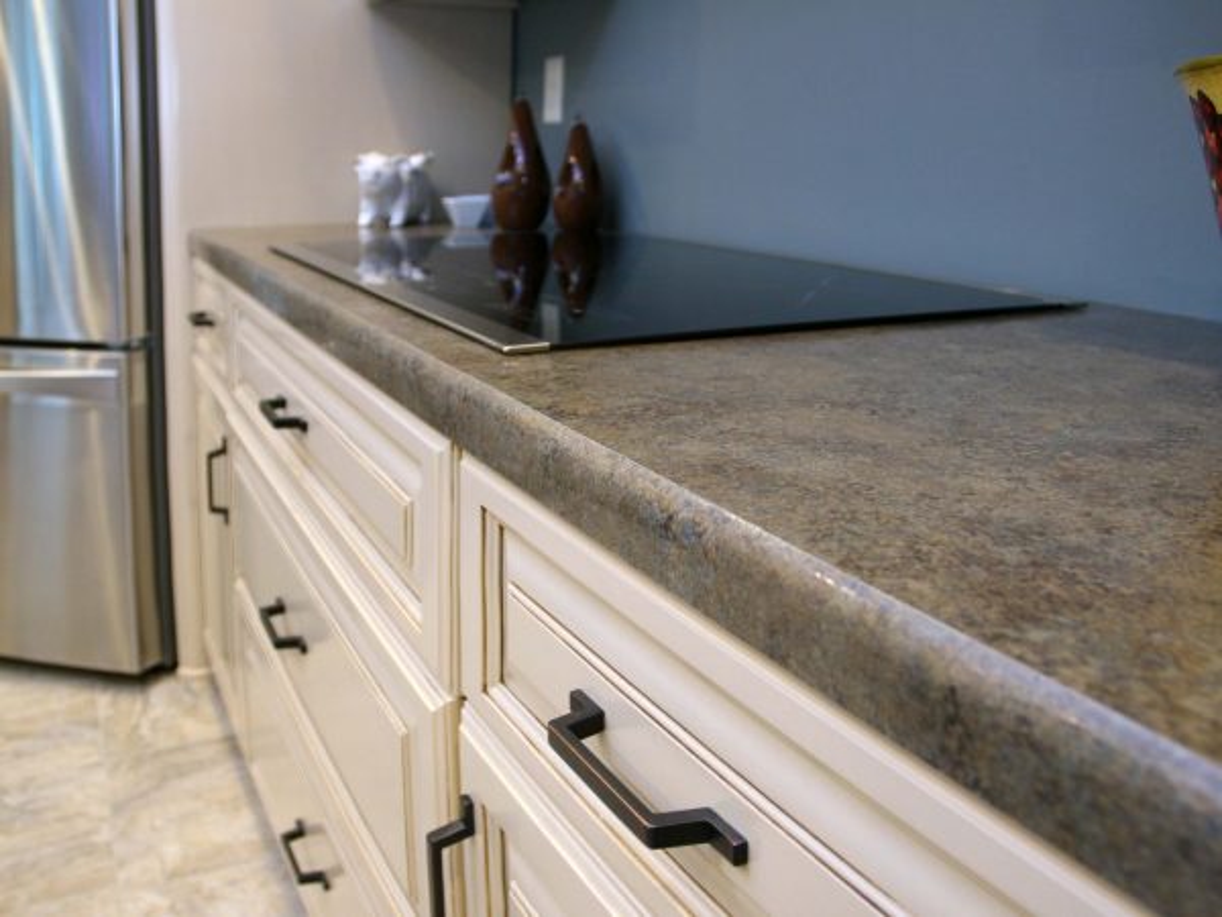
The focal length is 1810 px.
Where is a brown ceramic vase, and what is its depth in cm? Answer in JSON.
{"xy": [522, 176], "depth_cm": 292.1}
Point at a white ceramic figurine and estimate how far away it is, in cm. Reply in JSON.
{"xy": [377, 186], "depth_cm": 298.5}
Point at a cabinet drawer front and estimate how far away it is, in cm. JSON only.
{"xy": [328, 677], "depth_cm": 204.8}
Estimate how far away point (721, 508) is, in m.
1.28
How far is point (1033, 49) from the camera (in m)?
2.06
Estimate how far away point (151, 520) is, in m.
3.09
